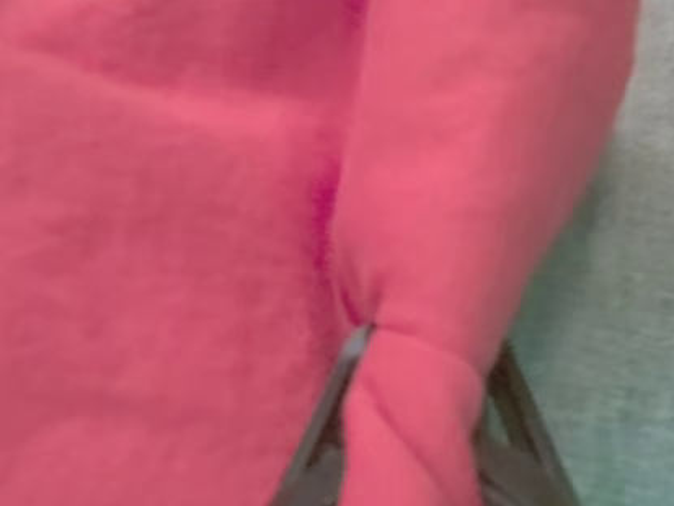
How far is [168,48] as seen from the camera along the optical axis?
116 millimetres

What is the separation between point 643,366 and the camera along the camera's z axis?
0.10 metres

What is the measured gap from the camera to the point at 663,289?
0.11 m

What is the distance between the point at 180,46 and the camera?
11.6 cm
